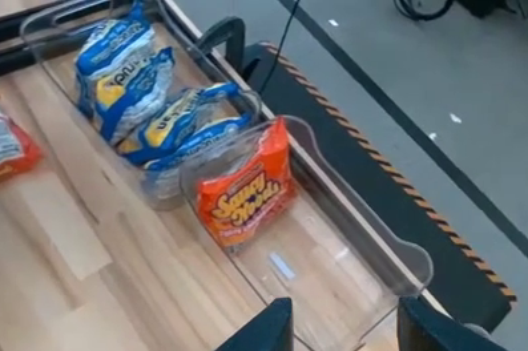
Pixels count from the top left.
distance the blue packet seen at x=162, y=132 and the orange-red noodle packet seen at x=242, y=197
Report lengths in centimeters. roughly 11.4 centimeters
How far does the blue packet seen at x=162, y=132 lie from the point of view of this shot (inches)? It's roughly 18.6 inches from the lens.
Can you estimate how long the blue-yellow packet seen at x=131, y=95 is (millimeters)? I'd say 122 millimeters.
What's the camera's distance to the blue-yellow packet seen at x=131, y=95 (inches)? Approximately 19.5 inches.
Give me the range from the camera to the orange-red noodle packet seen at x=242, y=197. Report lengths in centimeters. Maybe 46.6 centimeters.
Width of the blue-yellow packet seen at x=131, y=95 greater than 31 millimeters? yes
